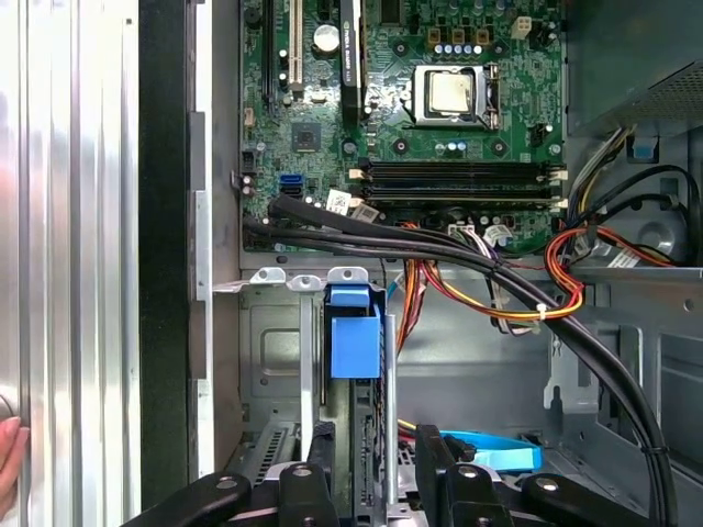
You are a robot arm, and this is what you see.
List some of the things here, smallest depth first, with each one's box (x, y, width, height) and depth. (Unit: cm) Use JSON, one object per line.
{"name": "silver metal panel", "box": [189, 1, 26, 479], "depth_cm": 17.6}
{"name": "blue plastic latch", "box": [328, 285, 42, 22], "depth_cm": 18.3}
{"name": "bright blue plastic part", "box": [440, 430, 103, 42], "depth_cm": 18.5}
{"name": "blue plastic latch", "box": [331, 304, 50, 75], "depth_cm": 18.7}
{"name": "silver metal panel", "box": [298, 294, 21, 166], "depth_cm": 19.0}
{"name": "silver metal panel", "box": [384, 315, 15, 190], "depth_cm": 19.8}
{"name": "silver metal panel", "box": [561, 268, 142, 257], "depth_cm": 23.2}
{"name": "black cable bundle", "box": [245, 195, 433, 331], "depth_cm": 25.6}
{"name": "silver metal panel", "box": [568, 0, 135, 135], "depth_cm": 28.1}
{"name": "silver metal panel", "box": [544, 335, 55, 79], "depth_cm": 29.0}
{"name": "silver metal panel", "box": [227, 421, 72, 64], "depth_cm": 29.6}
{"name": "green motherboard", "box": [238, 0, 325, 251], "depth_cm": 32.4}
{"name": "silver metal panel", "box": [0, 0, 141, 527], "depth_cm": 34.0}
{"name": "silver metal panel", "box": [238, 287, 62, 144], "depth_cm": 34.1}
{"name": "silver metal panel", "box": [566, 136, 124, 130], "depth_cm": 34.5}
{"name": "silver metal panel", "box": [398, 276, 150, 159], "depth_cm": 34.7}

